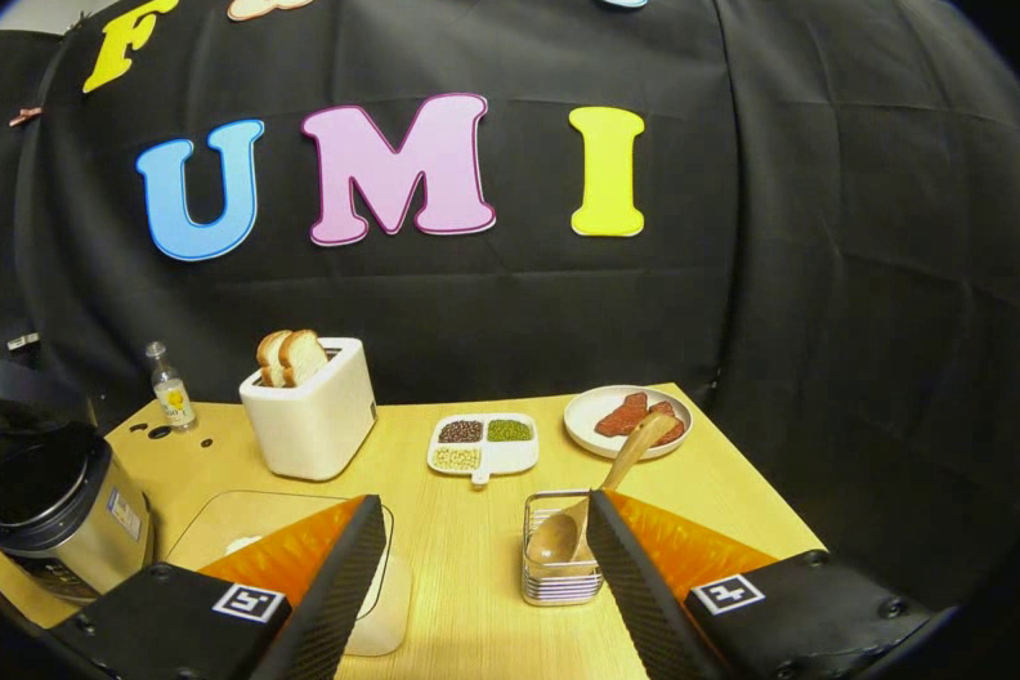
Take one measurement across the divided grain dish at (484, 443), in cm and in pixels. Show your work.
Actual span ~ 16.4 cm
Opposite edges: (427, 450), (539, 447)
Span in pixels = sqrt((539 - 427)**2 + (450 - 447)**2) = 112 px
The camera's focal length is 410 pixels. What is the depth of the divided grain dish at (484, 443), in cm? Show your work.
Distance from the camera = focal length * actual span / span in pixels = 410 * 16.4 / 112 = 60.0 cm
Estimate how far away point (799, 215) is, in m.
0.689
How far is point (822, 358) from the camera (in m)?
0.667
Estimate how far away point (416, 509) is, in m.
0.461
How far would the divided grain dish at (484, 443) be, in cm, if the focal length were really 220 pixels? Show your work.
Distance from the camera = focal length * actual span / span in pixels = 220 * 16.4 / 112 = 32.2 cm
